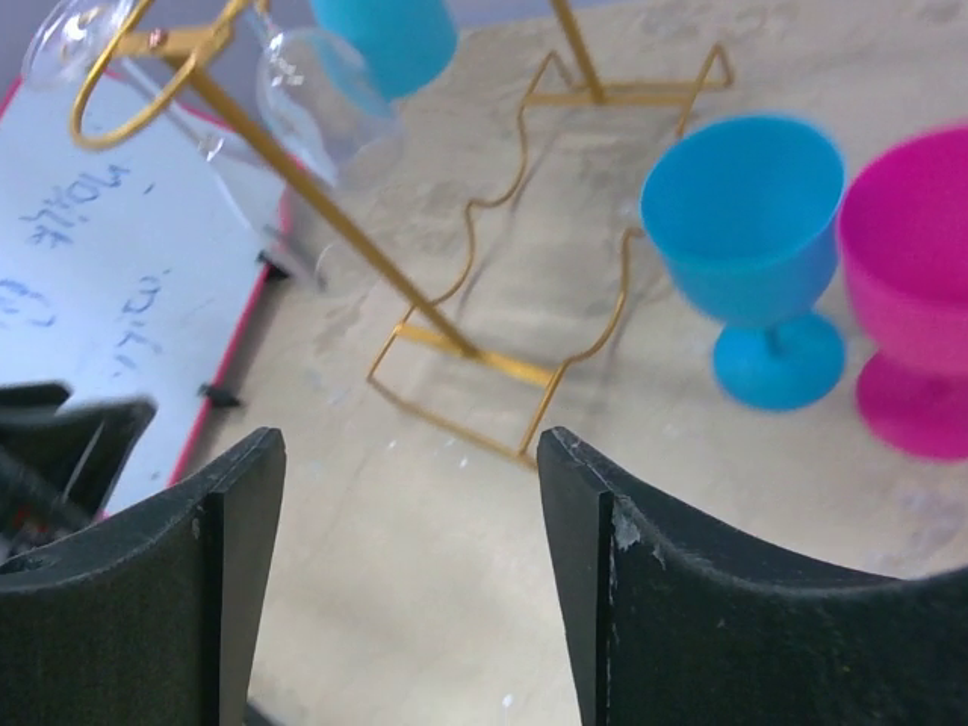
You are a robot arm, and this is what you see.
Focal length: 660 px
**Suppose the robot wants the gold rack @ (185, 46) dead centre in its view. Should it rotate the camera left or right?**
Left

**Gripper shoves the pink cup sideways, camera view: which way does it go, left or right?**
Right

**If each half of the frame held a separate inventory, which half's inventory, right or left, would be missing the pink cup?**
Left

